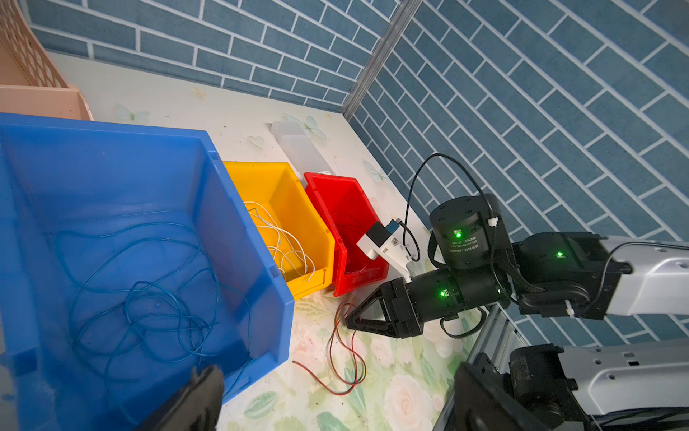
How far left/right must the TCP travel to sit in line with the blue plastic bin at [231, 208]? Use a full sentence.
I need to move sideways to line up with the blue plastic bin at [231, 208], and the move is 10.4 cm left.
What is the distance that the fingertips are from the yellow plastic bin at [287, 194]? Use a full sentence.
The yellow plastic bin at [287, 194] sits 30.1 cm from the gripper's fingertips.
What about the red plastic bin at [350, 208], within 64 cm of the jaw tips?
Yep.
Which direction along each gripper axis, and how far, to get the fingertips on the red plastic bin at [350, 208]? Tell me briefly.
Move 2.6 cm right, 8.1 cm down and 35.5 cm forward.
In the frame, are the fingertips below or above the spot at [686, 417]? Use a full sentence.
The fingertips appear above the spot at [686, 417] in the frame.
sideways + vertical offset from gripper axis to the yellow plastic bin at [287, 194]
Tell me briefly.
Go 7.6 cm left and 3.3 cm down.
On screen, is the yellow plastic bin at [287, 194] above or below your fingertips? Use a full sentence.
The yellow plastic bin at [287, 194] appears above the fingertips in the photo.
